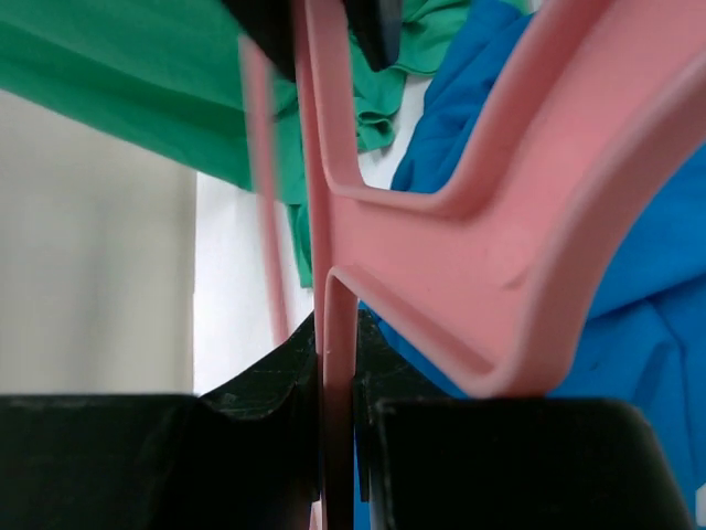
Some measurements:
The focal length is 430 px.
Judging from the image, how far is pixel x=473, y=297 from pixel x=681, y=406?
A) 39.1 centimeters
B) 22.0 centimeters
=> B
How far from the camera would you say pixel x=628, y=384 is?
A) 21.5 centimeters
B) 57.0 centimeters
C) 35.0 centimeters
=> A
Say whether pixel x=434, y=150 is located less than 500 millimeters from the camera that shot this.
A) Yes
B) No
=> A
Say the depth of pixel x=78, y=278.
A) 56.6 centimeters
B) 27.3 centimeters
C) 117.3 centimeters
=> A
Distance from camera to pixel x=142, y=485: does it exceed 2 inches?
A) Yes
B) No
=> B
